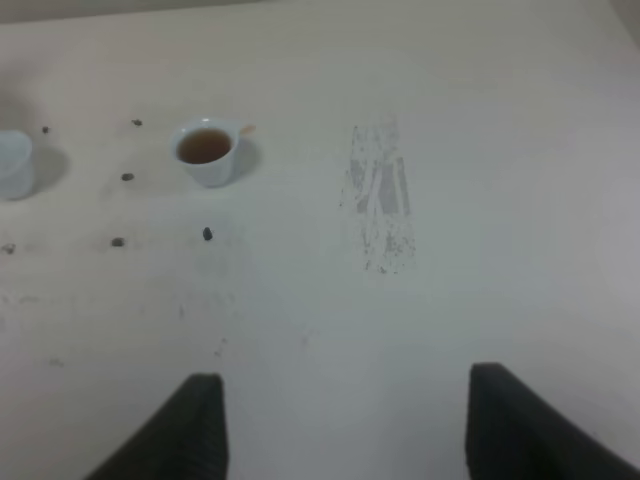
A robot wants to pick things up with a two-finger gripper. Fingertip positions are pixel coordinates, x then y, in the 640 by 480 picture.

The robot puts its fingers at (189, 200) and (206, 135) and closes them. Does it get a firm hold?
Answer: Yes

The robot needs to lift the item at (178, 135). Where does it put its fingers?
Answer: [[164, 177], [256, 154]]

